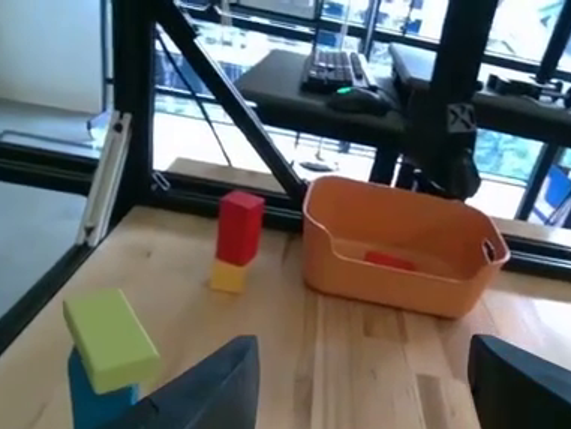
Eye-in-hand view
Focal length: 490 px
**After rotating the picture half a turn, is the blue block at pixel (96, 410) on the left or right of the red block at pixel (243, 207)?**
right

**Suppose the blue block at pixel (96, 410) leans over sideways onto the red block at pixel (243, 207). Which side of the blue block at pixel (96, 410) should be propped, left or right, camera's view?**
right

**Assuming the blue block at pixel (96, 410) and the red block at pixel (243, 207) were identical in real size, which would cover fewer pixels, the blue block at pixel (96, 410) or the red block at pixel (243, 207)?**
the red block

